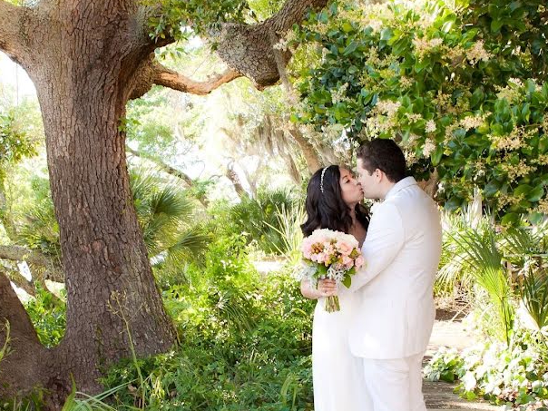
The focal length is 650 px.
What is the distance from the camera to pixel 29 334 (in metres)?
6.14

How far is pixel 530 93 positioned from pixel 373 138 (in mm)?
1237

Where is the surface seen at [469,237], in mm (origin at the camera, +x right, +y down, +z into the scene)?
(1788, 288, 6106)

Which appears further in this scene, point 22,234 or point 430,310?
point 22,234

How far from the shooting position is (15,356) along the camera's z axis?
5.83 metres

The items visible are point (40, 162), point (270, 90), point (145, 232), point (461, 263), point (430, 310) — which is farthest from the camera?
point (40, 162)

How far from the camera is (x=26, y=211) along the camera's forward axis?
9150mm

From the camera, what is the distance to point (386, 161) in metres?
3.48

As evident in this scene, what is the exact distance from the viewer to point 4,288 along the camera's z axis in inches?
244

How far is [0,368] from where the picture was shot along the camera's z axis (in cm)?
567

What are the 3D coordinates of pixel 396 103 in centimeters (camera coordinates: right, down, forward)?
(49, -41, 263)

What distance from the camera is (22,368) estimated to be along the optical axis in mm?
5791

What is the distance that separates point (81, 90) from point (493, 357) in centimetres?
430

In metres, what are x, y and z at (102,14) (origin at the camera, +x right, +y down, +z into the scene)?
(-1.58, -1.77, 5.83)

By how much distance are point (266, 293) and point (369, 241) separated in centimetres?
402

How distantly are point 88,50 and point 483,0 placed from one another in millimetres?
4166

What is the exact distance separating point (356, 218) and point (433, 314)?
0.86m

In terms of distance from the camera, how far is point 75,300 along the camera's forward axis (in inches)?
234

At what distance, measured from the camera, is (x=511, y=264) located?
21.1ft

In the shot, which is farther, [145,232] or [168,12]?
[145,232]

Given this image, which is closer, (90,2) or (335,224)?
(335,224)

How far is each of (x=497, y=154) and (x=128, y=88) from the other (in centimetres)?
460

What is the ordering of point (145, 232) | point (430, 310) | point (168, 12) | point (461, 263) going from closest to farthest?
point (430, 310) → point (168, 12) → point (461, 263) → point (145, 232)
